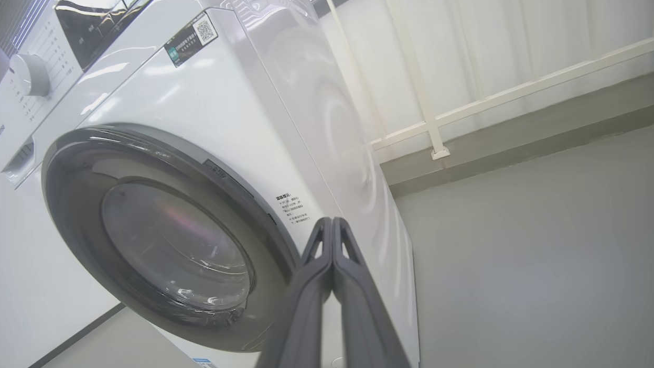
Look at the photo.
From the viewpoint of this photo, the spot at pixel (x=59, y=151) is 33.0 cm away.
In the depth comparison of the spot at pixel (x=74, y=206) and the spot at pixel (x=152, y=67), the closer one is the spot at pixel (x=152, y=67).
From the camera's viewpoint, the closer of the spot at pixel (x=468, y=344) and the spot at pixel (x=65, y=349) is the spot at pixel (x=468, y=344).
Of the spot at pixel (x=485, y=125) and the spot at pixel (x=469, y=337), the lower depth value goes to the spot at pixel (x=469, y=337).
